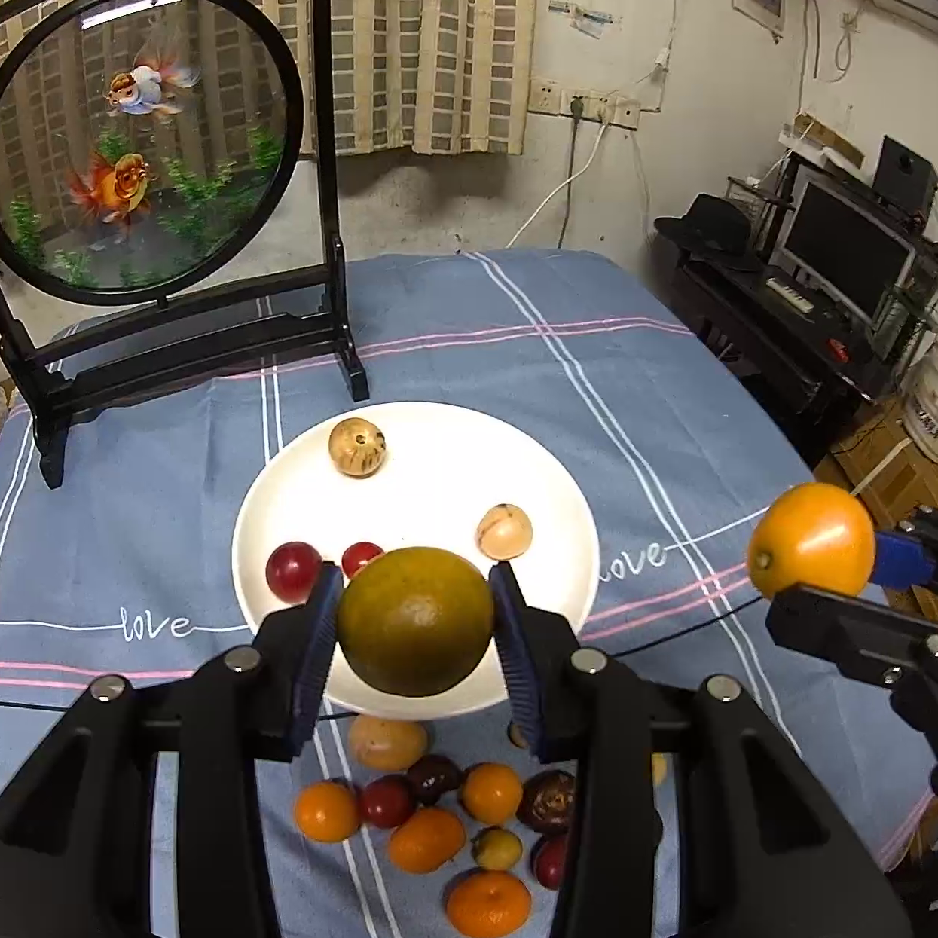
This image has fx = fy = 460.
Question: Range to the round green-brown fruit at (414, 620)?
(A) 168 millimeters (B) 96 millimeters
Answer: (B) 96 millimeters

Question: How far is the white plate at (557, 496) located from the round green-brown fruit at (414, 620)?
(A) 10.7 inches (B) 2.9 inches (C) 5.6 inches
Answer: (A) 10.7 inches

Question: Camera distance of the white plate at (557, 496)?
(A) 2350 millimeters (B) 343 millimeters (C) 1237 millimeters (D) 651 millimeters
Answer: (B) 343 millimeters

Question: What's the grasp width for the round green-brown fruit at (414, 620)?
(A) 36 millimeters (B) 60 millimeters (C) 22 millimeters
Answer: (A) 36 millimeters

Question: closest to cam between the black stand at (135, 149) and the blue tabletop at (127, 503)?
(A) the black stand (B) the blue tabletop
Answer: (A) the black stand

